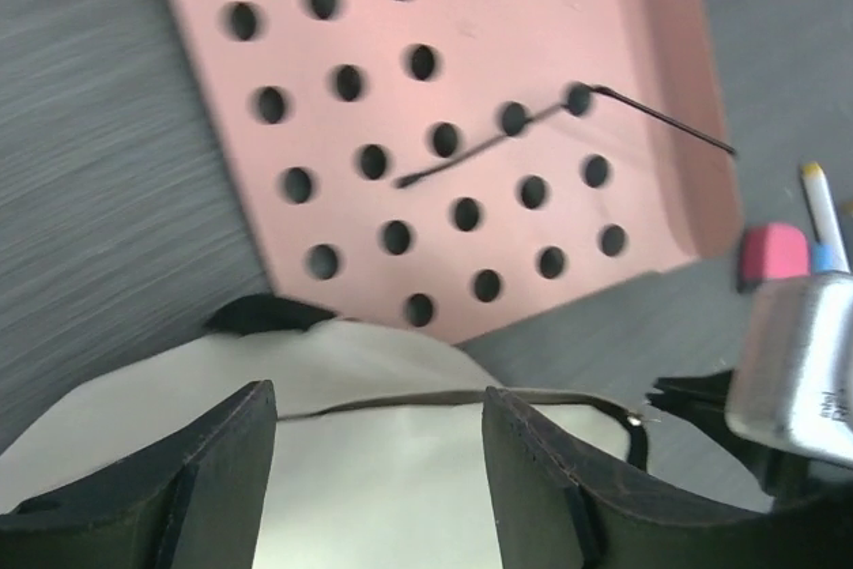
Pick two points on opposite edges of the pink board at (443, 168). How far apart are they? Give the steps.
Real span ≈ 28.0 cm
Edge pixels: (230, 168), (732, 168)
Span in pixels = 732 - 230 = 502 px
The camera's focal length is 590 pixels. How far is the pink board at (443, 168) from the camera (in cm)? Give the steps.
Distance from the camera = focal length · real span / span in pixels = 590 · 28.0 / 502 = 32.9 cm
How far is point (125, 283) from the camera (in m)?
0.303
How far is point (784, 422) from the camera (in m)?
0.127
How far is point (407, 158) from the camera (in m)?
0.324
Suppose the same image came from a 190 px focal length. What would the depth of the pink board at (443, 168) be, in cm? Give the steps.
Distance from the camera = focal length · real span / span in pixels = 190 · 28.0 / 502 = 10.6 cm
